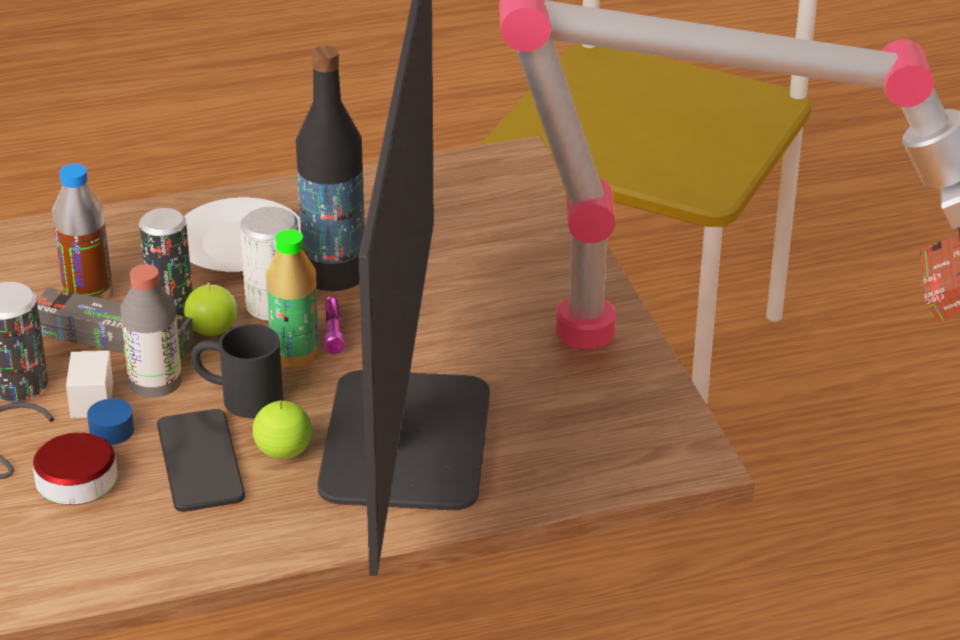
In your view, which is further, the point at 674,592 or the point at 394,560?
the point at 674,592

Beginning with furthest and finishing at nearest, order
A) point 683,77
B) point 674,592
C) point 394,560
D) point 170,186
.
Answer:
point 170,186 → point 683,77 → point 674,592 → point 394,560

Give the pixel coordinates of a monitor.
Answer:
[389,336]

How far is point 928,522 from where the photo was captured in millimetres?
3465

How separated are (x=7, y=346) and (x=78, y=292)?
195 millimetres

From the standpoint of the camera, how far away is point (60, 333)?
2.488m

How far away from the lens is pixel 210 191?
274.6 cm

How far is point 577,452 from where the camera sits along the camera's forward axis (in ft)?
7.677

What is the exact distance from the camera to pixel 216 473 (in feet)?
7.533

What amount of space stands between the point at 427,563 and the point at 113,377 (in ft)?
1.485

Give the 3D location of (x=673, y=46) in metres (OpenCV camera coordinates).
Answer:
(0.203, -0.286, 2.281)

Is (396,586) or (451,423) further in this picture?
(396,586)

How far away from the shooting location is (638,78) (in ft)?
12.045

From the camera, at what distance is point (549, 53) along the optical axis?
2.274 meters

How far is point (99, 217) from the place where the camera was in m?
2.489

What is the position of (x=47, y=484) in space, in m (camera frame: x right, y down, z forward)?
(-0.447, 0.170, 2.253)

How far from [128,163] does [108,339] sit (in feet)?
6.174

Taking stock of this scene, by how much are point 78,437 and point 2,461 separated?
0.089 metres
